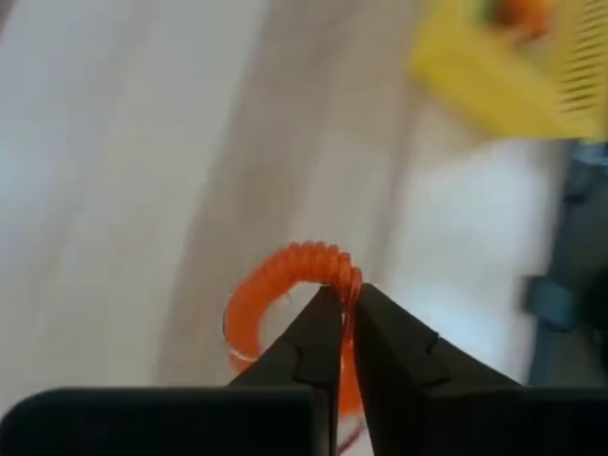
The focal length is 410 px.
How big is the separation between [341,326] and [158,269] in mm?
112

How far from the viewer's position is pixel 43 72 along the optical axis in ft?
0.513

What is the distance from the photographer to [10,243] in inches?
5.87

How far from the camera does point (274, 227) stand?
0.193m

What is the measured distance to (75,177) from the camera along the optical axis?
0.522ft

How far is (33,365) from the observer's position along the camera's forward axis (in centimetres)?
15.0

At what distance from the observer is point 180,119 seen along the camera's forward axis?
177 millimetres

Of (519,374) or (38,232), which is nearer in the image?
(38,232)

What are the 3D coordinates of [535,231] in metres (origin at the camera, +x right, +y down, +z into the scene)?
(0.157, 0.002, 0.274)

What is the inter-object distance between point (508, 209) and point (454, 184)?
5.0 centimetres

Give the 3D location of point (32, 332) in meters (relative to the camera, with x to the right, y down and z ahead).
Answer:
(-0.100, 0.038, 0.151)

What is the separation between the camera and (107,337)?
0.161 m

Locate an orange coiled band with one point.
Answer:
[285, 285]

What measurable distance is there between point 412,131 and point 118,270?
0.168 meters

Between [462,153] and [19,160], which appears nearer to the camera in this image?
[19,160]

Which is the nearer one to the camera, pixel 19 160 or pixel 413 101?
pixel 19 160

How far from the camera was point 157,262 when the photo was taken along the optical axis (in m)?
0.171

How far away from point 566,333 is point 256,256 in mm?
228
